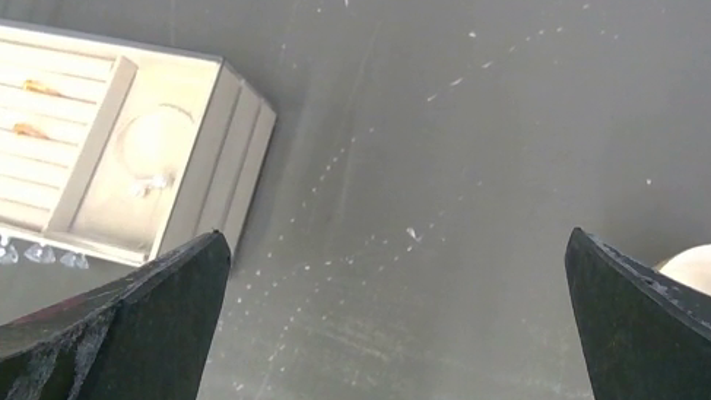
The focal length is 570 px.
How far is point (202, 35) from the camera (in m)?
0.486
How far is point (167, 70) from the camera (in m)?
0.382
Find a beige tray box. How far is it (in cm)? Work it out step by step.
Position in the image: (135, 155)
Opposite edges: (77, 251), (114, 41)
Span in pixels = √((114 − 77)² + (251 − 41)²) = 213 px
Physical span ≈ 13.7 cm
Depth = focal length × physical span / span in pixels = 570 × 13.7 / 213 = 36.7 cm
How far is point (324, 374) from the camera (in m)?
0.396
